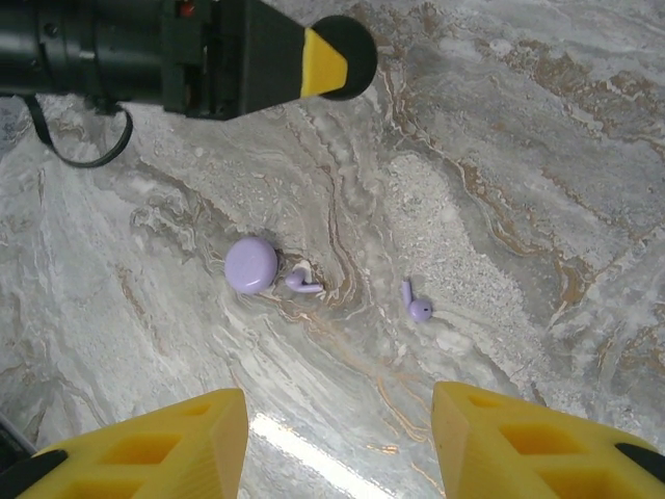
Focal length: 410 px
<question>Relative to the camera, what is the 3D location of the small lavender earbud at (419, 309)? Give three values in mm along the axes x right, y down, z forward.</question>
<answer>(61, 42, 290)</answer>
